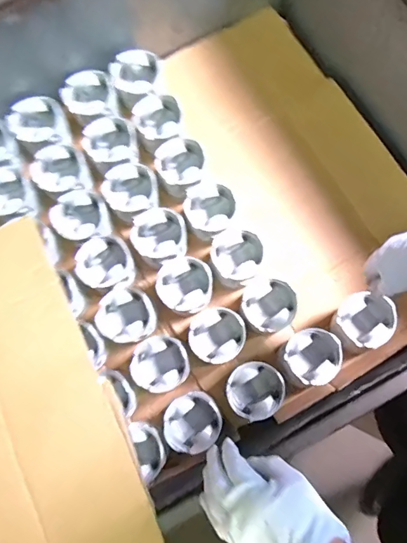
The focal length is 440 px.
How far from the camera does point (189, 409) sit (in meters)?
0.71

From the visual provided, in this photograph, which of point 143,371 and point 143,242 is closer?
point 143,371

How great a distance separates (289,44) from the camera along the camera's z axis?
93.5cm

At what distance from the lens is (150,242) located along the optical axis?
2.701 ft

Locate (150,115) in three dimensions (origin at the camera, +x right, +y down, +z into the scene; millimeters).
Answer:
(-104, -301, 867)

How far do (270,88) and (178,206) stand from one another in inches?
12.38

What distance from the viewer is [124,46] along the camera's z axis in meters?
0.87

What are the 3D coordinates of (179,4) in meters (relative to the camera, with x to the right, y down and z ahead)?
(-0.046, -0.507, 0.857)

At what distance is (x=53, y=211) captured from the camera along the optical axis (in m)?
0.79

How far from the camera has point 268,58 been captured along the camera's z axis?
922 mm

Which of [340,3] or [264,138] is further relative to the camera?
[264,138]

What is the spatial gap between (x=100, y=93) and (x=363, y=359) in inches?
27.55

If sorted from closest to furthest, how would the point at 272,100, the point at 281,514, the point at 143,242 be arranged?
the point at 281,514
the point at 143,242
the point at 272,100

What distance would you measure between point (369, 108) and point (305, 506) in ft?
2.37

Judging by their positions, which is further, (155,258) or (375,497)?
(375,497)

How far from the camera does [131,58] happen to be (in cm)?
85.5

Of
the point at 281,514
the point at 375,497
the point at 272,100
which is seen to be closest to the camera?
the point at 281,514

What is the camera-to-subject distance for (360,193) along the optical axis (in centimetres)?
84.3

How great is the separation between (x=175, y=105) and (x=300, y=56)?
0.30 m

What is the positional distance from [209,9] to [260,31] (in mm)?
113

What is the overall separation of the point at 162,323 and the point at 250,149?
37.6 centimetres

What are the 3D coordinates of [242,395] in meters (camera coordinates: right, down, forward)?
(0.067, 0.212, 0.740)

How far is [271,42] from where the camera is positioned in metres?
0.93
